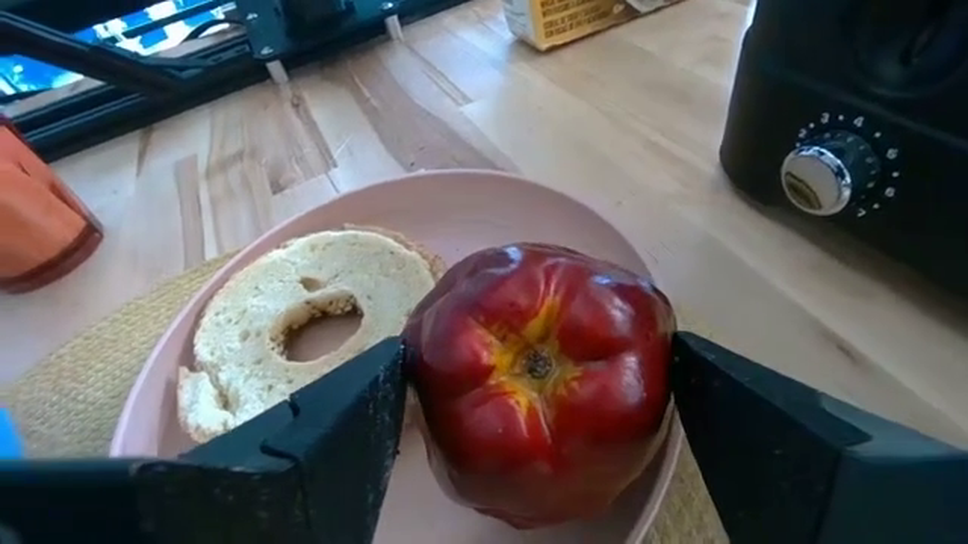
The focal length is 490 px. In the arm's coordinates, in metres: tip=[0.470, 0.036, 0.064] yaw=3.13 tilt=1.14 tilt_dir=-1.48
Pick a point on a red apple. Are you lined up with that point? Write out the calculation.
Red apple: pixel (536, 378)
Where the gripper would land, going straight down: (541, 356)
Error right in the image ≈ -0.001 m
Error up in the image ≈ -0.010 m
Image right, in the arm's axes = (cos(yaw), sin(yaw)) = (cos(3.13), sin(3.13)) = (-1.000, 0.012)
Image up, in the arm's axes = (-sin(yaw), cos(yaw)) = (-0.012, -1.000)
Move = error right · image right + error up · image up = -0.001 · (-1.000, 0.012) + (-0.010) · (-0.012, -1.000) = (0.001, 0.010) m
New position = tip + move = (0.470, 0.036) + (0.001, 0.010) = (0.471, 0.046) m
Length of the move = √(0.001² + 0.010²) = 0.010 m
Lined up (within 0.02 m)? 0.010 < 0.02, so yes
